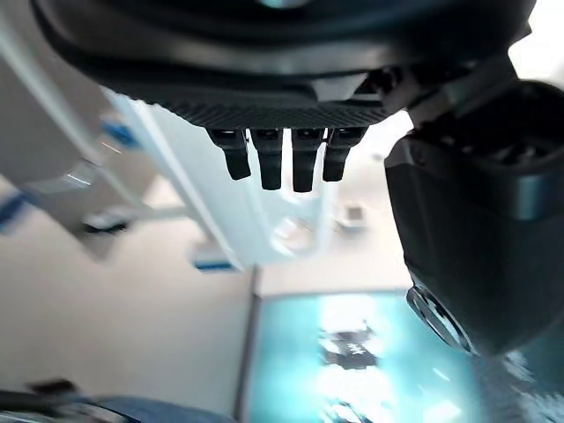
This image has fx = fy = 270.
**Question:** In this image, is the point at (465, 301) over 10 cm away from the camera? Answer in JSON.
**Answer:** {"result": false}

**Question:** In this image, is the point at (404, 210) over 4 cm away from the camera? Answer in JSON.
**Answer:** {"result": true}

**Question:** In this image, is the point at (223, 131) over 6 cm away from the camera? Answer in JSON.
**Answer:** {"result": true}

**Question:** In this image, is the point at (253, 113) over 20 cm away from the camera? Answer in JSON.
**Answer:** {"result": false}

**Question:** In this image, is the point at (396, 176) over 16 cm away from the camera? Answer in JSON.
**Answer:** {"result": false}

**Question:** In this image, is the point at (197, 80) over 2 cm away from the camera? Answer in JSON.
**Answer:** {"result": true}

